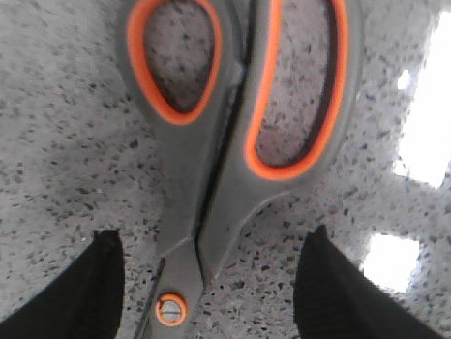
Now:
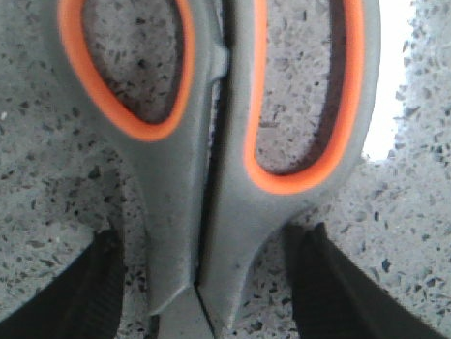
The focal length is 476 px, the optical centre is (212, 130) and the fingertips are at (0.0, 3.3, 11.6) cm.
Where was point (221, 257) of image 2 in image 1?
[217, 220]
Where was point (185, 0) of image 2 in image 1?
[218, 25]
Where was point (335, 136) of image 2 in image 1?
[317, 141]
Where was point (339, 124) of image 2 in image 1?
[321, 132]
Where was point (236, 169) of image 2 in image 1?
[237, 155]
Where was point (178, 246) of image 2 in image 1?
[186, 206]
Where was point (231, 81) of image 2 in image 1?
[244, 89]
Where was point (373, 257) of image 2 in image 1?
[339, 244]
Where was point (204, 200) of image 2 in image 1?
[211, 177]
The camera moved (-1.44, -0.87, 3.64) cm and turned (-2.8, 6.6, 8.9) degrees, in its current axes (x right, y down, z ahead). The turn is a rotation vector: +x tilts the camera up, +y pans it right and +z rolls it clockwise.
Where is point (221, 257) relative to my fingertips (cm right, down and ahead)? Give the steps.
Match in image 1: (217, 220)
Lens distortion: small
Without the rotation = (217, 220) rotated by (2.8, -6.6, -8.9) degrees = (174, 199)
Disparity in y = 199 - 257 = -58 px
Pixels from centre = 199 - 130 = 69 px
Depth = (focal length * move down - pixels from centre * move ahead) / disparity = (476 * (-0.87) - 69 * 3.64) / (-58) = (-414.12 - 251.16) / (-58) = -665.28 / (-58) = 11.5 cm
Right of the camera = (x - centre x) * depth / focal length = (221 - 212) * 11.5 / 476 = 0.2 cm
Down from the camera = (y - centre y) * depth / focal length = (257 - 130) * 11.5 / 476 = 3.1 cm
From the fingertips = (right, down, depth) - fingertips = (0.2, 3.1, 11.5) - (0.0, 3.3, 11.6) = (0.2, -0.2, -0.1) cm
Between the fingers? yes
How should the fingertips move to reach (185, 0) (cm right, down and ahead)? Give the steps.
Match in image 1: (218, 25)
Lens distortion: small
Without the rotation = (218, 25) rotated by (2.8, -6.6, -8.9) degrees = (144, 4)
Disparity in x = 144 - 185 = -41 px
Pixels from centre = 144 - 212 = -68 px
Depth = (focal length * move right - pixels from centre * move ahead) / disparity = (476 * (-1.44) - (-68) * 3.64) / (-41) = (-685.44 - (-247.52)) / (-41) = -437.92 / (-41) = 10.7 cm
Right of the camera = (x - centre x) * depth / focal length = (185 - 212) * 10.7 / 476 = -0.6 cm
Down from the camera = (y - centre y) * depth / focal length = (0 - 130) * 10.7 / 476 = -2.9 cm
From the fingertips = (right, down, depth) - fingertips = (-0.6, -2.9, 10.7) - (0.0, 3.3, 11.6) = (-0.6, -6.2, -0.9) cm
Between the fingers? no
